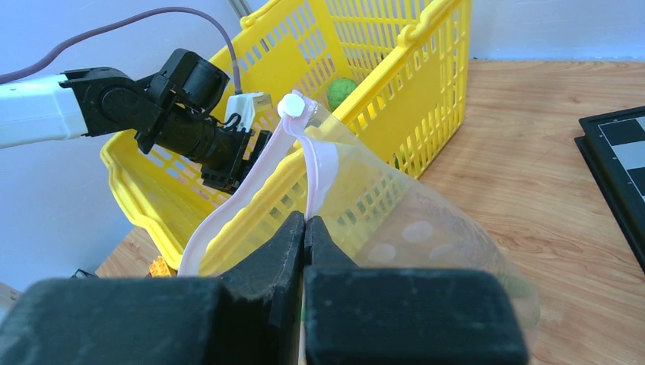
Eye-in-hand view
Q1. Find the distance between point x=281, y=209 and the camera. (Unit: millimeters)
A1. 290 millimeters.

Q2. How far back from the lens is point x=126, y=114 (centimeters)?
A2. 33.5 centimeters.

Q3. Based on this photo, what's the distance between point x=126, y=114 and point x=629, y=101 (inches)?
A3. 24.8 inches.

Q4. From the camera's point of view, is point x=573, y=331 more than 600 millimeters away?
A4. No.

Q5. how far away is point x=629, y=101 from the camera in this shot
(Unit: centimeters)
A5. 44.0 centimeters.

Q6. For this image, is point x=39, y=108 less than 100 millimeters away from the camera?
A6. No.

